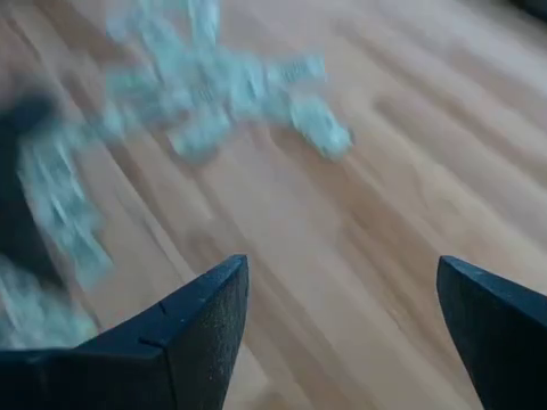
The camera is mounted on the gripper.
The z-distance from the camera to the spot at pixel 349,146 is 0.343 m.
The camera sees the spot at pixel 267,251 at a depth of 0.325 m.
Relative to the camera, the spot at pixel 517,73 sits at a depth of 0.330 m.
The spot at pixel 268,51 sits 0.407 m from the camera.
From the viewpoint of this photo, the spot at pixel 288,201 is 0.337 m away.
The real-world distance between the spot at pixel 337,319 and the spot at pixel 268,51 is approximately 0.289 m.
